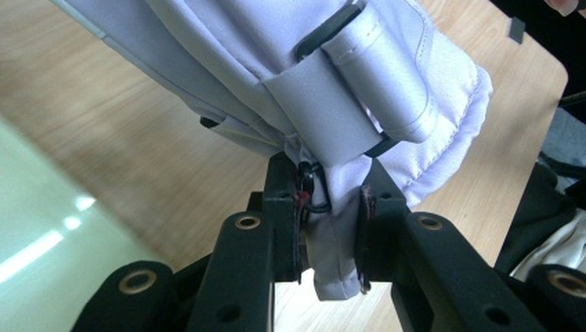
- Check whether the distance from the camera to the point at (364, 274) is below 20 cm.
a: No
b: Yes
- b
- I need the actual distance from the point at (324, 65) to the point at (456, 244), not the on-screen one.
a: 4.8 cm
b: 2.6 cm
- a
- Does the point at (456, 244) appear closer to the camera than the point at (155, 71) in this picture?
a: Yes
b: No
- a
- Tell me the distance from the viewpoint to the point at (324, 65).
a: 3.8 cm
b: 6.9 cm
- b
- Please tell me the depth of the point at (389, 36) as seen from the camera.
a: 6.6 cm
b: 3.6 cm
- a
- Work out how far the point at (339, 186) is from the camera's viewpoint.
a: 5.3 cm
b: 8.2 cm
- b
